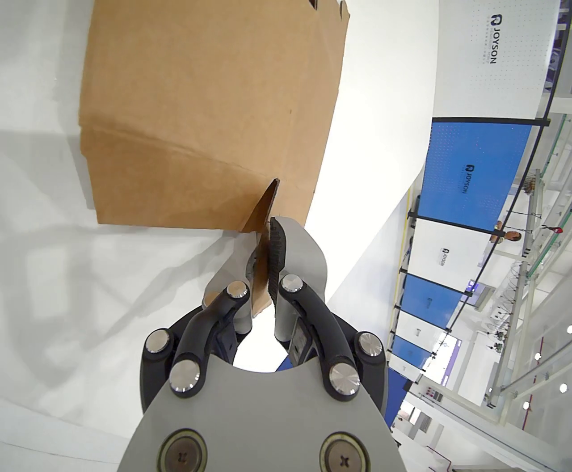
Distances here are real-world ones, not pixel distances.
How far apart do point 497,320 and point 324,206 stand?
696.3 cm

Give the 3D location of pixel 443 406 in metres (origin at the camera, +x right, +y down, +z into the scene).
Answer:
(3.782, 3.811, 4.225)

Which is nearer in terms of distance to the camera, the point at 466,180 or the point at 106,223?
the point at 106,223

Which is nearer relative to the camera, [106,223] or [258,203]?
[106,223]

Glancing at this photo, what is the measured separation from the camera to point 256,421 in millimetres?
50

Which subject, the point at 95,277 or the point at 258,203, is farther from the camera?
the point at 258,203

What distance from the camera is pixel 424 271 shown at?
374.4cm

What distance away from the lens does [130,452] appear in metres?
0.04

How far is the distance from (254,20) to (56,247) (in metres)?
0.15

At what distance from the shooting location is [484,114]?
1917 millimetres

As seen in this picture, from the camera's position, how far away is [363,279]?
255.5 centimetres

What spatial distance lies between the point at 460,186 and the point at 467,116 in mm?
818

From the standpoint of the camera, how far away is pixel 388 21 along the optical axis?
209mm

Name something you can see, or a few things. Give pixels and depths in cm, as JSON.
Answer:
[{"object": "carton", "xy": [204, 103], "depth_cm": 10.6}]

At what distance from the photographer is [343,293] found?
2.21m

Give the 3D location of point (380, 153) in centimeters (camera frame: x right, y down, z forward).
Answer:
(14.3, -10.2, 27.4)

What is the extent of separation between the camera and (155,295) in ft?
0.39

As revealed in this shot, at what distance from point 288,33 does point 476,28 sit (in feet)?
9.44
